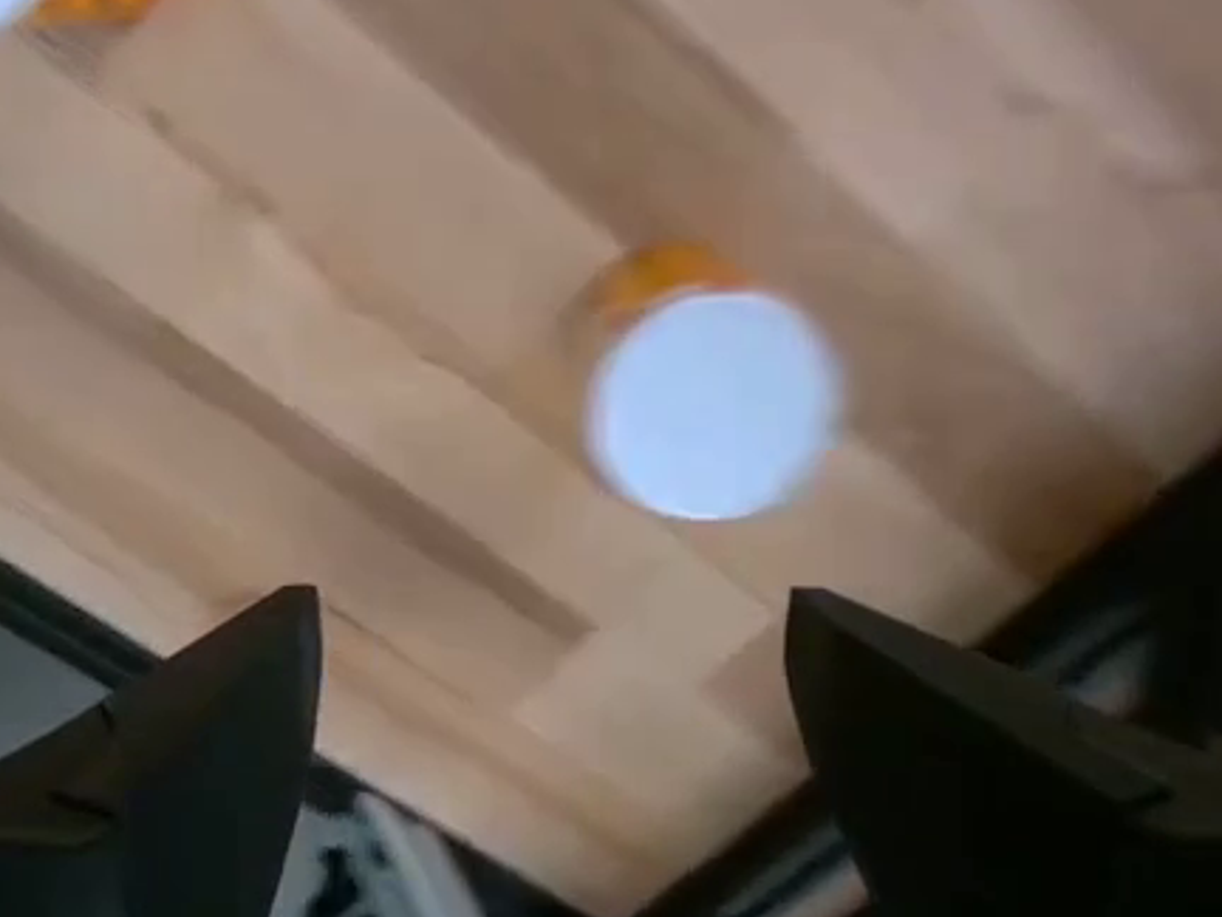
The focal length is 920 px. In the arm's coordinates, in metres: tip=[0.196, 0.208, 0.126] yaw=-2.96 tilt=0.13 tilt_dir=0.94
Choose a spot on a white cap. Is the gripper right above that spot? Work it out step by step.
White cap: at (719, 377)
Where the gripper would land: (573, 296)
Error right in the image ≈ 0.027 m
Error up in the image ≈ 0.005 m, ignoring height (the point only appears below the landing spot because of the viewpoint)
Image right, in the arm's axes = (cos(yaw), sin(yaw)) = (cos(-2.96), sin(-2.96)) = (-0.984, -0.181)
Image up, in the arm's axes = (-sin(yaw), cos(yaw)) = (0.181, -0.984)
Move = error right × image right + error up × image up = 0.027 × (-0.984, -0.181) + 0.005 × (0.181, -0.984) = (-0.026, -0.010) m
Goal = tip + move = (0.196, 0.208) + (-0.026, -0.010) = (0.170, 0.198) m
Distance to move = √((-0.026)² + (-0.010)²) = 0.028 m
Lined up (within 0.02 m)? 0.028 ≥ 0.02, so no
